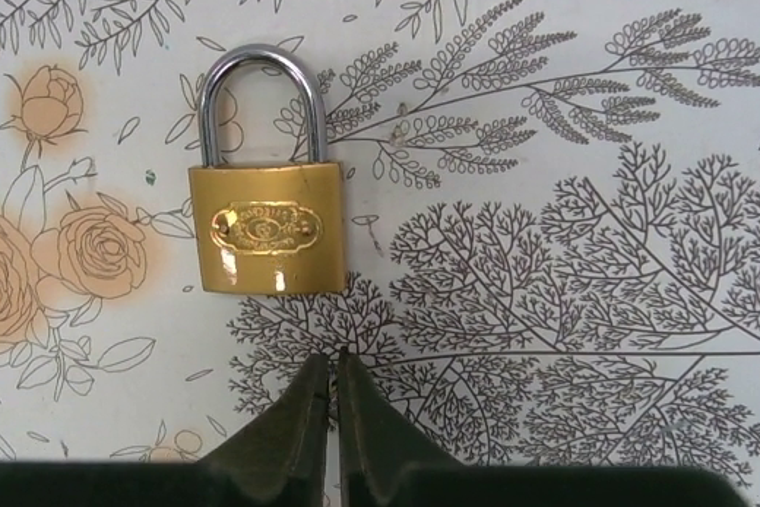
Estimate how far from the lens the brass padlock is. (Unit: millimetres)
Answer:
134 millimetres
Width of the brass padlock please. (Unit: millimetres)
Answer:
35 millimetres
What is the longest measurement of the brass padlock? (Unit: millimetres)
Answer:
58 millimetres
